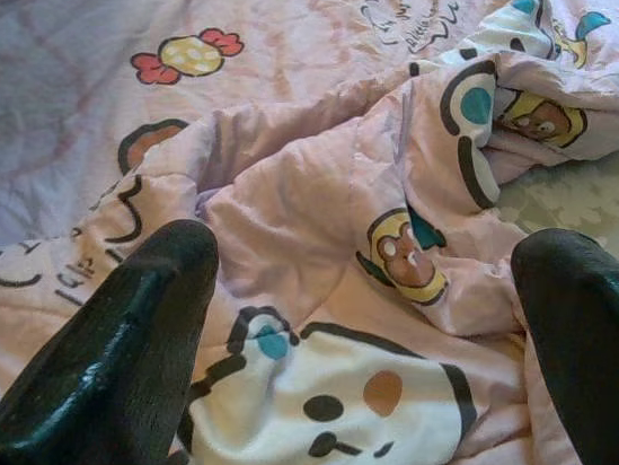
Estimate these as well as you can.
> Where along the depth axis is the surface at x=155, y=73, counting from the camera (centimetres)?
46.8 cm
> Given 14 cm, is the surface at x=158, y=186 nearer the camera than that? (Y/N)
N
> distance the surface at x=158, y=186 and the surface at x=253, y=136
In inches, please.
3.5 in
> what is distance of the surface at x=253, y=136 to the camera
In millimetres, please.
361 mm
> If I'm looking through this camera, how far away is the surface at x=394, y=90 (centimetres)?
38.0 cm
